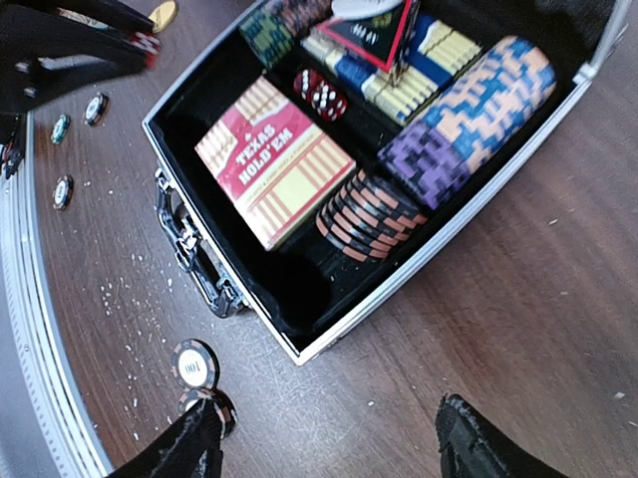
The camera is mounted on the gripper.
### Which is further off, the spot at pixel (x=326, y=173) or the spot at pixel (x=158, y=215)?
The spot at pixel (x=158, y=215)

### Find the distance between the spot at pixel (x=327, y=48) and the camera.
Around 18.1 centimetres

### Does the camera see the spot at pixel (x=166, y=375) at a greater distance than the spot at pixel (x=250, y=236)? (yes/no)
Yes

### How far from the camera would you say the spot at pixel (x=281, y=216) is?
Around 17.5 centimetres

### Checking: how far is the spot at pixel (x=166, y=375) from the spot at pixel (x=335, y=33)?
Around 25.6 centimetres

